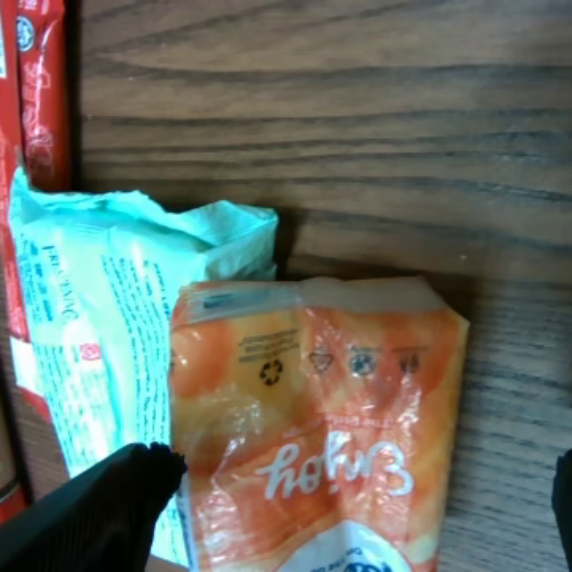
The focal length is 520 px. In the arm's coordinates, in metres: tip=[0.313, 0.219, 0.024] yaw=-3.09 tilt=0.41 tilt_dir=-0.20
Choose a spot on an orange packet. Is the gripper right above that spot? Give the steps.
Orange packet: at (320, 429)
Spot straight below the gripper: (364, 465)
Error right in the image: about -0.008 m
Error up in the image: about 0.006 m
Image right, in the arm's axes = (cos(yaw), sin(yaw)) = (cos(-3.09), sin(-3.09)) = (-0.999, -0.052)
Image up, in the arm's axes = (-sin(yaw), cos(yaw)) = (0.052, -0.999)
Move = error right * image right + error up * image up = -0.008 * (-0.999, -0.052) + 0.006 * (0.052, -0.999) = (0.008, -0.006) m
Target = tip + move = (0.313, 0.219) + (0.008, -0.006) = (0.321, 0.213) m
Length of the move = sqrt(0.008^2 + (-0.006)^2) = 0.010 m
Lined up (within 0.02 m)? 0.010 < 0.02, so yes
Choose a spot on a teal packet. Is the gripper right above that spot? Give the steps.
Teal packet: at (94, 302)
Spot straight below the gripper: (364, 465)
Error right in the image: about -0.072 m
Error up in the image: about 0.020 m
Image right, in the arm's axes = (cos(yaw), sin(yaw)) = (cos(-3.09), sin(-3.09)) = (-0.999, -0.052)
Image up, in the arm's axes = (-sin(yaw), cos(yaw)) = (0.052, -0.999)
Move = error right * image right + error up * image up = -0.072 * (-0.999, -0.052) + 0.020 * (0.052, -0.999) = (0.073, -0.016) m
Target = tip + move = (0.313, 0.219) + (0.073, -0.016) = (0.386, 0.203) m
Length of the move = sqrt(0.073^2 + (-0.016)^2) = 0.075 m
Lined up (within 0.02 m)? 0.075 >= 0.02, so no
